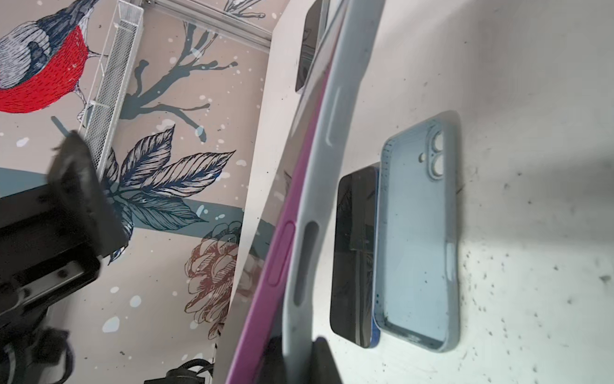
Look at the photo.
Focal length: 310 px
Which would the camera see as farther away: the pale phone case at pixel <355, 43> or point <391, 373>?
point <391, 373>

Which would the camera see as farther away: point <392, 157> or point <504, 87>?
point <392, 157>

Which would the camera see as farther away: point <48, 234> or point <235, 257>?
point <235, 257>

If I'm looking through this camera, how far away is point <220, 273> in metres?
0.794 meters

